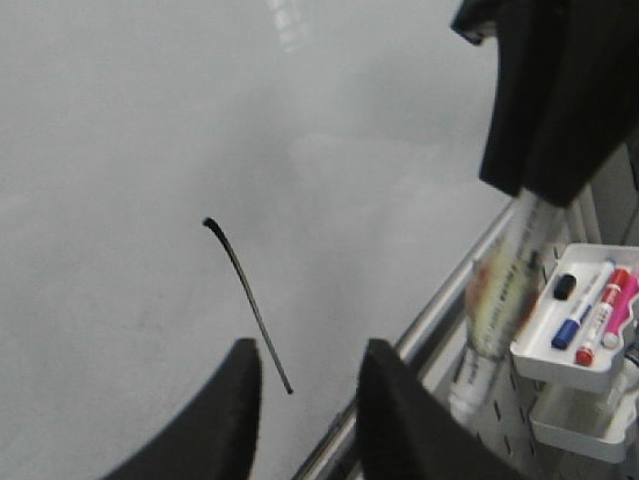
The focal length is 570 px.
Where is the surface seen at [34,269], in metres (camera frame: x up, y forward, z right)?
(-0.011, 0.210, -0.104)

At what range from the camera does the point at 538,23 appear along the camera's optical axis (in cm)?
20.7

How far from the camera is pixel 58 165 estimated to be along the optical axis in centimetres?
21.5

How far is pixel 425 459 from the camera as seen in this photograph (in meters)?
0.07

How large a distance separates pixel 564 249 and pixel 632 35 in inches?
19.65

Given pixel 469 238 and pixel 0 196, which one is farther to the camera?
pixel 469 238

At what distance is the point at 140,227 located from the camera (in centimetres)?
24.0

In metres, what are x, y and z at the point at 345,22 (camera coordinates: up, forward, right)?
(0.129, 0.336, 0.015)

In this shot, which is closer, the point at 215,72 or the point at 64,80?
the point at 64,80

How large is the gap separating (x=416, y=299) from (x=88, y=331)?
0.748ft

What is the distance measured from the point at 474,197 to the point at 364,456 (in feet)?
1.21

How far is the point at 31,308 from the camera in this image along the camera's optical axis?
0.21 m

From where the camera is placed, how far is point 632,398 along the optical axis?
558 millimetres

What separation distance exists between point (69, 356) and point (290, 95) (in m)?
0.17

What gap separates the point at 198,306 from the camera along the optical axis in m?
0.26

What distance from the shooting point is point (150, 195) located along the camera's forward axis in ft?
0.80

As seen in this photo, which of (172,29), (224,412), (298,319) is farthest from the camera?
(298,319)

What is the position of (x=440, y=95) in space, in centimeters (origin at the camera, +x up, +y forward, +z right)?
(10.5, 41.2, 8.7)

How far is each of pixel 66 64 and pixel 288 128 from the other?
4.57 inches

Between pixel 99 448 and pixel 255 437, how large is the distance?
0.15 m

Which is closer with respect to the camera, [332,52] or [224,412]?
[224,412]

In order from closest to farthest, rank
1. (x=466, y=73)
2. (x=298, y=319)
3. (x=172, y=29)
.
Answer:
1. (x=172, y=29)
2. (x=298, y=319)
3. (x=466, y=73)

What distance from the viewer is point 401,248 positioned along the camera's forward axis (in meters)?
0.38
